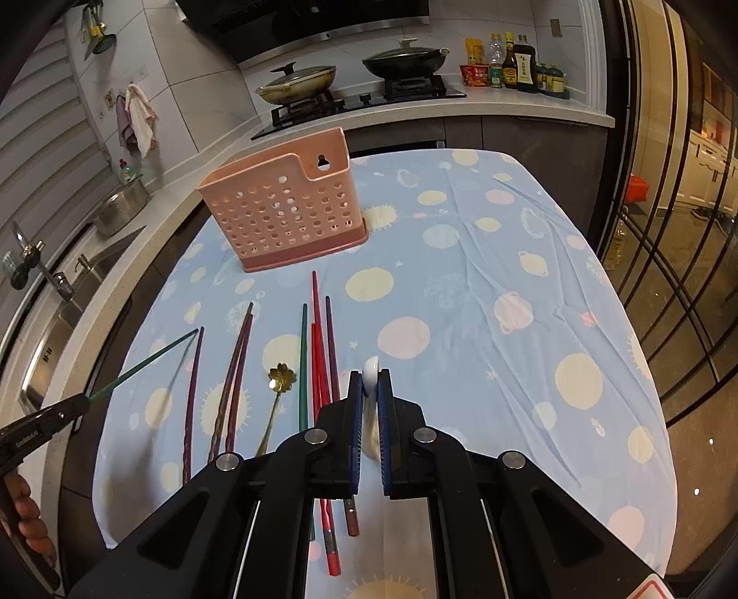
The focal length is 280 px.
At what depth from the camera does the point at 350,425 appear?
0.256 feet

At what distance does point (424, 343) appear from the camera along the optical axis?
256mm

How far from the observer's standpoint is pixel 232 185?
0.905ft

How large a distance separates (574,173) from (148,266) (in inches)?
51.38

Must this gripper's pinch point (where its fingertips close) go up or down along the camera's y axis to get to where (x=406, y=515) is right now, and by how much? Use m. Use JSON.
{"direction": "down", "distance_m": 0.111}

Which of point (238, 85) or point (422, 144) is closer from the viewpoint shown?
point (422, 144)

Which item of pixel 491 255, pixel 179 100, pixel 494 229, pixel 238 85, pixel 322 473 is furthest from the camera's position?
pixel 238 85

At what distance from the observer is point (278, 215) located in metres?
0.320

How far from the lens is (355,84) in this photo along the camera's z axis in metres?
1.031

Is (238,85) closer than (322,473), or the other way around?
(322,473)

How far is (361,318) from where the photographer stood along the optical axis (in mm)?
289

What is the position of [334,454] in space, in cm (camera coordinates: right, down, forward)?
(-1.0, 3.8, 6.8)

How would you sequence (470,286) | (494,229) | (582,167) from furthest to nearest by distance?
(582,167) > (494,229) > (470,286)

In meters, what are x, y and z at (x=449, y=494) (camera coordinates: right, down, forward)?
(0.016, 0.039, 0.049)

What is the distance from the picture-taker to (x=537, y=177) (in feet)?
2.623

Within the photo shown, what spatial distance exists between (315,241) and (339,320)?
124 mm

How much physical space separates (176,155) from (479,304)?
1099 mm

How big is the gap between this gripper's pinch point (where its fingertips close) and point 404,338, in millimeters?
137

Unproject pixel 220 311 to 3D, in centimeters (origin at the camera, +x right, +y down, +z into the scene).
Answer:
(-19.8, 0.2, 34.0)

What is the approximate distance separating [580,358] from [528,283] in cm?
10.0

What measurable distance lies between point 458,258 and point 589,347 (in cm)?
17.7

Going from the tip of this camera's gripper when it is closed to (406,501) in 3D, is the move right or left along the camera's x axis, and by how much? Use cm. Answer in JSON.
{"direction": "right", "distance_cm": 2.5}

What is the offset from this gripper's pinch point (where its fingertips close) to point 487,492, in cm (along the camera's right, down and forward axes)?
(2.8, 0.9, -7.3)

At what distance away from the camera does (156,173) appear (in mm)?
790

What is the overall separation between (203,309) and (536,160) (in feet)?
3.334

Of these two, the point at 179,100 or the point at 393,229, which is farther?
the point at 179,100

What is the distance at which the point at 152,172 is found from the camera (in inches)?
30.79
